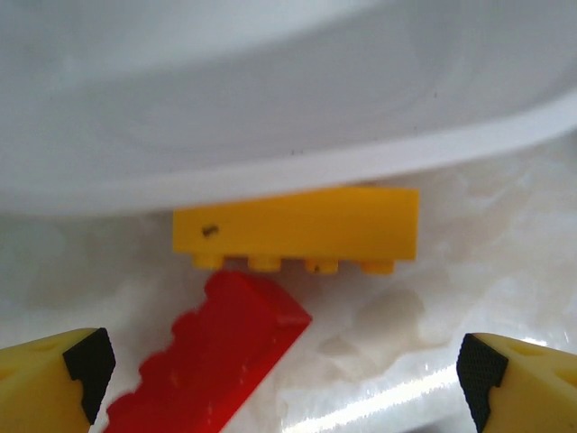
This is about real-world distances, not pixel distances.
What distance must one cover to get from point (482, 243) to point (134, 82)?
0.132m

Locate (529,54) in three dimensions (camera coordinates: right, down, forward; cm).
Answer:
(8.5, -5.7, 12.1)

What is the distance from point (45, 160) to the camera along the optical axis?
123 mm

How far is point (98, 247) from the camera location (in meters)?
0.124

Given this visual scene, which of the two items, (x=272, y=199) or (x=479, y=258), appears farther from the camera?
(x=479, y=258)

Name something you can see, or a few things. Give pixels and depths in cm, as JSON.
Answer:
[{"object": "red brick", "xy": [216, 361], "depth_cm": 9.9}]

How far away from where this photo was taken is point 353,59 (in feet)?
0.388

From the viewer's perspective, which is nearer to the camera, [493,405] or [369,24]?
[493,405]

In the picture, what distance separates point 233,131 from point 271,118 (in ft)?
0.045

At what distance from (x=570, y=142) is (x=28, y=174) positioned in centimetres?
18.9

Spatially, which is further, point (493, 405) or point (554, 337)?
point (554, 337)

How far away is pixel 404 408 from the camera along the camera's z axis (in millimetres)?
127

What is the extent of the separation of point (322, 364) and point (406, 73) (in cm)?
10.5

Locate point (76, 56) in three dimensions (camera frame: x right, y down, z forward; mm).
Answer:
(-68, -54, 116)

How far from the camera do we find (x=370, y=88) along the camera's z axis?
0.119m

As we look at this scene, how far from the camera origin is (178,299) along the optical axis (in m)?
0.125

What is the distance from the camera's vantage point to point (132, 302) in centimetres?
12.5

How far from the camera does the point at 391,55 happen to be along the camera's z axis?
0.387ft
